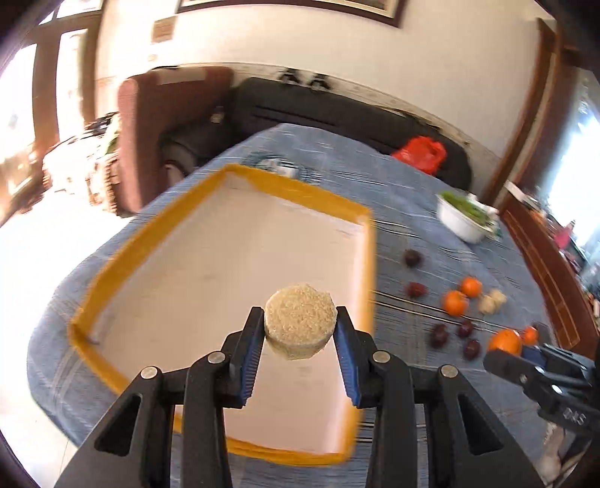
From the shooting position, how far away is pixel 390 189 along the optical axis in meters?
0.46

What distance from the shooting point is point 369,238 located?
10.61 inches

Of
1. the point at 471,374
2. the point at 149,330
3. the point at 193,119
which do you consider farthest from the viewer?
the point at 193,119

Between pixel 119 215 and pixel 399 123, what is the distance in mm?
2040

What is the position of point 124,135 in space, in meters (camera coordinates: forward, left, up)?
(0.872, 0.960, 0.645)

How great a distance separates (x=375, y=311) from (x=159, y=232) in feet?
0.85

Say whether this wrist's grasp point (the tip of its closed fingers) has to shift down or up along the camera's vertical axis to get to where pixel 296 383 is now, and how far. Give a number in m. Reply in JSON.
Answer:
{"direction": "down", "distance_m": 0.073}

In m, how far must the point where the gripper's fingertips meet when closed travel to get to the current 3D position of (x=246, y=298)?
0.10

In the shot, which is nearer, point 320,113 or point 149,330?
point 149,330

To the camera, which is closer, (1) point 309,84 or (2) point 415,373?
(2) point 415,373

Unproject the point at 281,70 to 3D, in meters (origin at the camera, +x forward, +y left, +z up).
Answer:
(1.338, 0.134, 1.379)

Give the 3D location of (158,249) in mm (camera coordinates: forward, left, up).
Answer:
(222, 156, 3)

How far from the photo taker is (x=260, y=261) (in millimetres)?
257

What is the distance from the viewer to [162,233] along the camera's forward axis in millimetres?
228

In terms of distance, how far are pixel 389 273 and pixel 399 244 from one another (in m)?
0.08

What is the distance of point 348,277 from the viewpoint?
10.65 inches

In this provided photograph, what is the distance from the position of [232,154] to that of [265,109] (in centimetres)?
119.1

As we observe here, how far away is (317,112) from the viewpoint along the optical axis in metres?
1.31

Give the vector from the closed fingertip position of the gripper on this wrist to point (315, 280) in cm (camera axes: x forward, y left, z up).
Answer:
(12.5, -1.9, 0.3)

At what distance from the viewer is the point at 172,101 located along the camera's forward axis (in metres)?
0.97

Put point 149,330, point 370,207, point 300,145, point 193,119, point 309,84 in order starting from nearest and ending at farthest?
point 149,330, point 370,207, point 300,145, point 193,119, point 309,84

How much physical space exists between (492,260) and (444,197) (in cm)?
19.2

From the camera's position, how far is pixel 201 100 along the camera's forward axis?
1194 mm

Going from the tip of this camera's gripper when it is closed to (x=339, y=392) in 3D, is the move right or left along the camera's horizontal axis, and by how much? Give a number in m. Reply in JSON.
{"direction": "right", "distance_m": 0.035}

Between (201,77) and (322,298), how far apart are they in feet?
5.38

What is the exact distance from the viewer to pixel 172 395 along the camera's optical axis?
0.06m
